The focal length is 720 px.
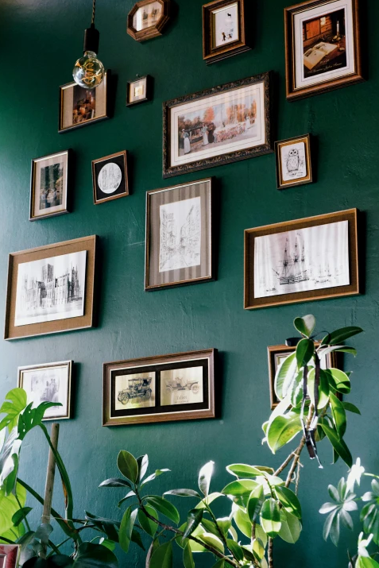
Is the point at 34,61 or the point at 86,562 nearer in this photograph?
the point at 86,562

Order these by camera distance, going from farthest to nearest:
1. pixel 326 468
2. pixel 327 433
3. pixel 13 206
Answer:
pixel 13 206 > pixel 326 468 > pixel 327 433

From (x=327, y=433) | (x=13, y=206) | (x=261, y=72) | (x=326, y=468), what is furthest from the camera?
(x=13, y=206)

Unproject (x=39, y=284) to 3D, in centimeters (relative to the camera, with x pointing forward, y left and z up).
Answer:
(357, 75, 0)

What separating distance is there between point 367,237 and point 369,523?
1.05 metres

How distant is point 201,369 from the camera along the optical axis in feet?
9.76

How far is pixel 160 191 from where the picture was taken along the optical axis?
3273 mm

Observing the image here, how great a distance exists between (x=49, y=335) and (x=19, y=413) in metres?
0.68

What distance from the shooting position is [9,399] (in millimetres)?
2921

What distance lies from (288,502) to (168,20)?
232cm

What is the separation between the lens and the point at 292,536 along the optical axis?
7.57 ft

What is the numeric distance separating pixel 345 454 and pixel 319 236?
942 millimetres

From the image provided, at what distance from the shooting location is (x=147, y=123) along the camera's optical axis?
3427mm

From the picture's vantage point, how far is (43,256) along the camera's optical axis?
3592 mm

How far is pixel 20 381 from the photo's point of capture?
353 centimetres

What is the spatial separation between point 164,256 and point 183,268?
12 cm

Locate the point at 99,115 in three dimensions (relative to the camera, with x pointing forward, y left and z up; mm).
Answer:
(3573, 448, 840)

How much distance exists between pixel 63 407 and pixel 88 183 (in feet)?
3.62

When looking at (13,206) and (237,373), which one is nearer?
(237,373)

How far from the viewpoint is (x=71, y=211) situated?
3.58m

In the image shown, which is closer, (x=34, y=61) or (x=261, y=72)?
(x=261, y=72)

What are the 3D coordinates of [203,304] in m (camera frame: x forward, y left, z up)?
(3.06, -0.06, -0.09)

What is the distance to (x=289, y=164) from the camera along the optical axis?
2.93 m
